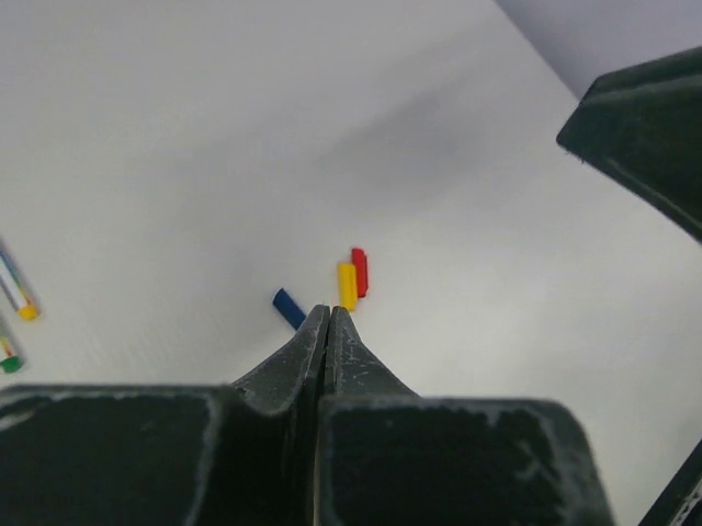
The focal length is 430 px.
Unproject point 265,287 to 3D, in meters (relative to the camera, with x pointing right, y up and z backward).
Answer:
(-0.067, -0.017, -0.342)

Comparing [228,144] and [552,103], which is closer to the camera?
[228,144]

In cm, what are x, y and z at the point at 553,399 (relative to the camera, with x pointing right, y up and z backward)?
(18.0, -11.8, -37.7)

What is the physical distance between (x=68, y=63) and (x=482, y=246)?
1.324 ft

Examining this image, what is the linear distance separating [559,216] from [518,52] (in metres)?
0.23

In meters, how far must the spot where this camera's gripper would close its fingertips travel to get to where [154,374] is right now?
0.21

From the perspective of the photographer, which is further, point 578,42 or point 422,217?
point 578,42

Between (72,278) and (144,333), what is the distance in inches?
2.56

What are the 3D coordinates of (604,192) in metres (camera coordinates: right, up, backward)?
(0.293, 0.085, -0.488)

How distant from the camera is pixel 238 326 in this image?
325mm

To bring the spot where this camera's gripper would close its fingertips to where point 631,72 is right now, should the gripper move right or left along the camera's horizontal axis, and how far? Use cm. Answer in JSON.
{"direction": "right", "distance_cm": 8.0}

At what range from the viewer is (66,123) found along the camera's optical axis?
34.5 centimetres

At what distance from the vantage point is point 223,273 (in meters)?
0.34

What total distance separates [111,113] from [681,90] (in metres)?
0.39

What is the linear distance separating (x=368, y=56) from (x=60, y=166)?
315mm

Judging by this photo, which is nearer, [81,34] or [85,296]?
[85,296]

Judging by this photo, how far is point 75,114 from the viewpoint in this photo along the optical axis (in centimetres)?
35.0

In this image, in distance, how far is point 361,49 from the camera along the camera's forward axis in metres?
0.46

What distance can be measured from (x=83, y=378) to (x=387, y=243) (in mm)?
254

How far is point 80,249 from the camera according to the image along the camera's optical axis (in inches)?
12.36

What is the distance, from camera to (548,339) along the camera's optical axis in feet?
1.30

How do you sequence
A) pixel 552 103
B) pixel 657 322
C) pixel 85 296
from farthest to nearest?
pixel 552 103, pixel 657 322, pixel 85 296

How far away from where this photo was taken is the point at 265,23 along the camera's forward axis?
441 mm

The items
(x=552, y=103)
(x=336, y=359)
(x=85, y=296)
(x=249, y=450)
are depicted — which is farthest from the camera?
(x=552, y=103)

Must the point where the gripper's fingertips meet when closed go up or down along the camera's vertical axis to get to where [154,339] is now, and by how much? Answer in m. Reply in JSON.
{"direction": "down", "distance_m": 0.034}

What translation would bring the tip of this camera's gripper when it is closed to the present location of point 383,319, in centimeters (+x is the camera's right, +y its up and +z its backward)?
(2.7, -2.6, -21.0)

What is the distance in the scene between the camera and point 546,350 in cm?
39.2
